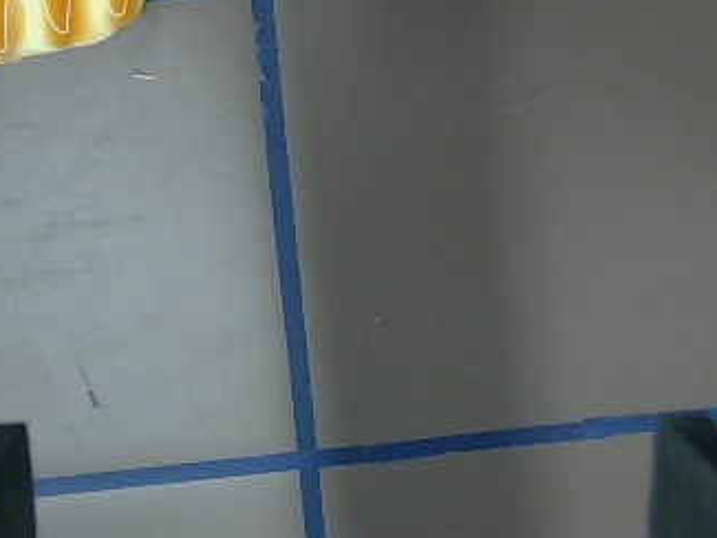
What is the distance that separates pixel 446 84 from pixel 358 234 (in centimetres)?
8.2

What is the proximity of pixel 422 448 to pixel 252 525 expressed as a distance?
95 millimetres

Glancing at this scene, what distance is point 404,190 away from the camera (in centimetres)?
48.9

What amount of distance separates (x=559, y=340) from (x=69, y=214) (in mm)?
245

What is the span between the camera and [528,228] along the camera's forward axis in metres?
0.501

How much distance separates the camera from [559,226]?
19.75 inches

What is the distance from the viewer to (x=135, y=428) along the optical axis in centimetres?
51.4

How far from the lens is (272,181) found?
48.2 cm

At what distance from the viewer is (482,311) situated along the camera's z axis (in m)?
0.512

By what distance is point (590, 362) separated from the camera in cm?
52.6

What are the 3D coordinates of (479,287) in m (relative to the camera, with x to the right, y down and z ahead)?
(0.058, 0.009, 0.508)

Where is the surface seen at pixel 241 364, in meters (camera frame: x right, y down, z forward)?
(-0.058, 0.047, 0.509)

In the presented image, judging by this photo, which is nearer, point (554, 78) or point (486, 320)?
point (554, 78)

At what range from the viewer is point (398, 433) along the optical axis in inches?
20.79

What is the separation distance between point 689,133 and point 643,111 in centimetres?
2.5

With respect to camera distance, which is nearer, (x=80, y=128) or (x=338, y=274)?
(x=80, y=128)

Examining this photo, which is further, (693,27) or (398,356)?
(398,356)

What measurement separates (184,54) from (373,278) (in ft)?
0.460

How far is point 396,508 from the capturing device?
21.29 inches

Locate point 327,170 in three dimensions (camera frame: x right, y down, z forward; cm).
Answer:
(-1.5, -4.6, 48.3)

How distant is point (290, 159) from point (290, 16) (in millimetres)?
66
